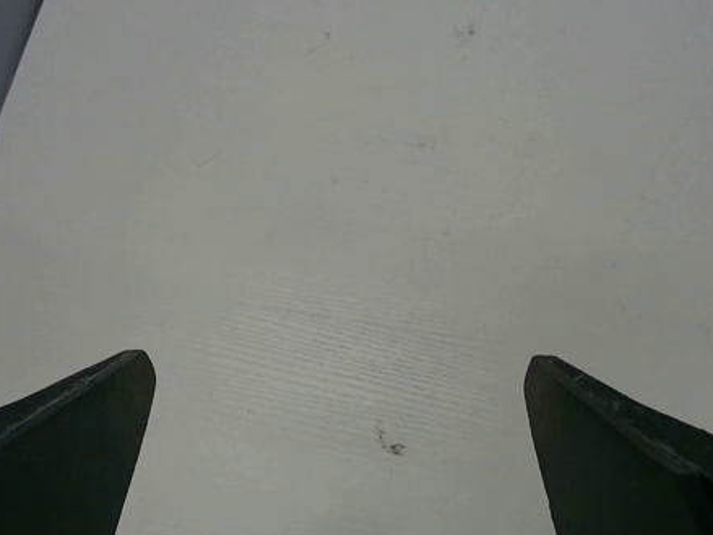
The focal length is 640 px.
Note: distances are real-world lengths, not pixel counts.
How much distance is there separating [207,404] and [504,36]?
298mm

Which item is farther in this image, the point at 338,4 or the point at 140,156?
the point at 338,4

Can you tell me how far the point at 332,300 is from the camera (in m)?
0.37

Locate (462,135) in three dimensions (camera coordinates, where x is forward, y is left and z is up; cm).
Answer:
(40.0, -6.6, 8.2)

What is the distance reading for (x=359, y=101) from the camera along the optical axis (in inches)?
16.06

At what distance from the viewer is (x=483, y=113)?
0.40 meters

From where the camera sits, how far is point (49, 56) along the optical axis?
1.387 ft

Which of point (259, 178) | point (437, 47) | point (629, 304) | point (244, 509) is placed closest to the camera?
point (244, 509)

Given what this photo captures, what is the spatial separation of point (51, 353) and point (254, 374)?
4.67 inches

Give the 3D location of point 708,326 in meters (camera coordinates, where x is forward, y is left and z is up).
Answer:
(0.361, -0.204, -0.034)

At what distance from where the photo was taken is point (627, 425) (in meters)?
0.10

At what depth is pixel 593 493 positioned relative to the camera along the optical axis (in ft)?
0.35

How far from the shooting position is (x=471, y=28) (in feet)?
1.39

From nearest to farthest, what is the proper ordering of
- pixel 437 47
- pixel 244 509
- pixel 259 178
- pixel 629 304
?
1. pixel 244 509
2. pixel 629 304
3. pixel 259 178
4. pixel 437 47

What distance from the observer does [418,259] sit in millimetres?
376

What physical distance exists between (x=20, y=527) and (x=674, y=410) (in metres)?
0.34

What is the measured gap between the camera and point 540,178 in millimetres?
390

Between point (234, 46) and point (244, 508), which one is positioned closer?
point (244, 508)

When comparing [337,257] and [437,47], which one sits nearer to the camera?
[337,257]

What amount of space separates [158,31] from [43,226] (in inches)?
5.89

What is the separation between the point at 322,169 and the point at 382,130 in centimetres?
4.6

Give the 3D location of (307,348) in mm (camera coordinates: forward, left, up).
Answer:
(361, 28, -46)

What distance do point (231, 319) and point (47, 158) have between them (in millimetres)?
159
